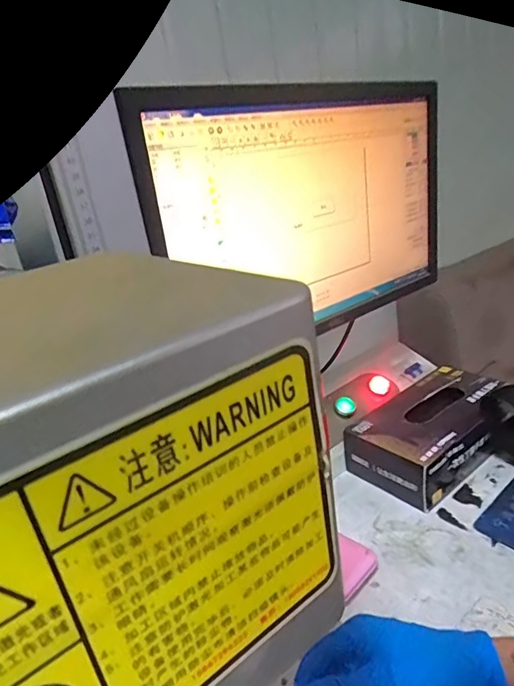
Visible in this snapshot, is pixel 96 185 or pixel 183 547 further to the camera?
pixel 96 185

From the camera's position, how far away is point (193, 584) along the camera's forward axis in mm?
95

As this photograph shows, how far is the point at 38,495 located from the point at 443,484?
1.870 ft

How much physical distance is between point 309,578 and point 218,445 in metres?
0.05

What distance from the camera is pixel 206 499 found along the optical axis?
9.2 centimetres

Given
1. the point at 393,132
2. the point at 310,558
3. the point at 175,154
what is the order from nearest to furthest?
the point at 310,558 < the point at 175,154 < the point at 393,132

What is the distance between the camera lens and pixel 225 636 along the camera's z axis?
0.10 meters

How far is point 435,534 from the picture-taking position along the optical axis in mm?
511

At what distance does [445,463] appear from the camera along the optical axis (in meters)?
0.55

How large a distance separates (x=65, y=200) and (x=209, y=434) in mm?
288

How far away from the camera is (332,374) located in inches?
27.58

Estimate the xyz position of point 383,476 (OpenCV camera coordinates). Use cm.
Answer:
(15.2, 16.1, 57.4)

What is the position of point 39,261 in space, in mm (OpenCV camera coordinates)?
(-152, -57, 334)

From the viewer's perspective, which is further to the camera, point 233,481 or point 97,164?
point 97,164

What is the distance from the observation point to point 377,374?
727 millimetres

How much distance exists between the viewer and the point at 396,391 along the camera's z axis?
2.318 feet

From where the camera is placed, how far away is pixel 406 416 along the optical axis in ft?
1.97

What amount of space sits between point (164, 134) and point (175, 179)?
36mm

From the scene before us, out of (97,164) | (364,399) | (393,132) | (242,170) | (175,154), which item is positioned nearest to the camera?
(97,164)

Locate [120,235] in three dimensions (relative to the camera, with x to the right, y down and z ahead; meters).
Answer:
(-0.100, -0.079, 0.349)

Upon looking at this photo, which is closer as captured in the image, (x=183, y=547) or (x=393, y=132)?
(x=183, y=547)

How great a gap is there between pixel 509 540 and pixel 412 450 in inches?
4.95

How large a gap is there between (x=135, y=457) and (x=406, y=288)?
60.5cm
